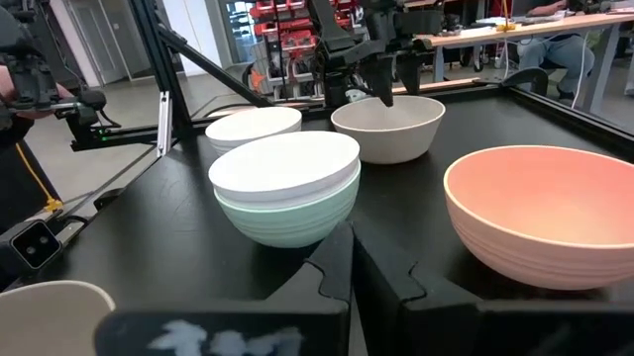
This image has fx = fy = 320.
Between the surface at [229, 191] and the surface at [292, 31], the one more in the foreground is the surface at [229, 191].
Depth-wise, of the surface at [554, 207] and the surface at [413, 299], the nearer is the surface at [413, 299].
The distance between the lens and the surface at [473, 162] is 30.3 centimetres.
Checking the surface at [542, 213] against the surface at [12, 163], the one with less depth is the surface at [542, 213].
In the real scene, the surface at [12, 163] and the surface at [542, 213] are separated by 275.5 centimetres, point to point.
The 3D distance between the surface at [554, 207] and the surface at [229, 191] comes to 29.4 centimetres.
